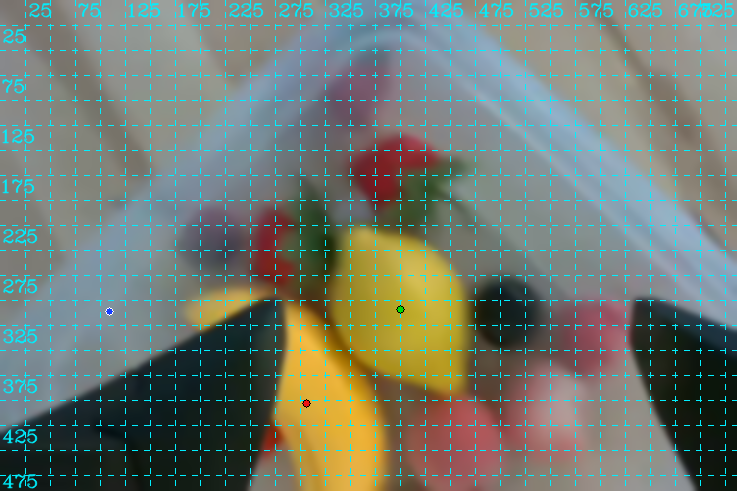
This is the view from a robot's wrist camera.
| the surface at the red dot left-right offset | 0.047 meters left |
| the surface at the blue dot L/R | left |
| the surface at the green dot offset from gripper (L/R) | 0.018 meters left |
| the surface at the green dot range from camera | 0.164 meters |
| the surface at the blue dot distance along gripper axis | 0.086 meters |
